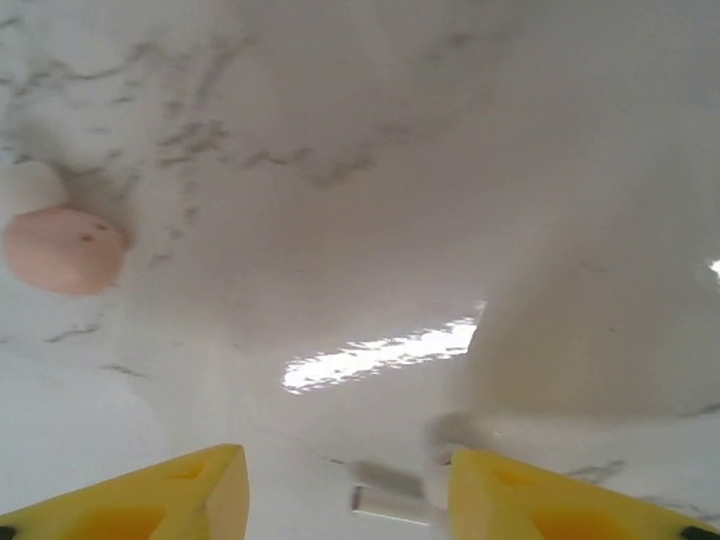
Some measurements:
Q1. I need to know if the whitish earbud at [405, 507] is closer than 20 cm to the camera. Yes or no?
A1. yes

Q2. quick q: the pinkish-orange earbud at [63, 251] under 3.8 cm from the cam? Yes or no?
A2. no

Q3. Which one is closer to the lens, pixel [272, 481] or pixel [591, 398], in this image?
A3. pixel [591, 398]

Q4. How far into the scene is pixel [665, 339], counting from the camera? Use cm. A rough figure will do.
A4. 9 cm

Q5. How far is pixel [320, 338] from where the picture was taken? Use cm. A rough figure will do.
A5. 10 cm

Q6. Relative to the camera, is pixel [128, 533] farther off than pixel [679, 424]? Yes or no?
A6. no

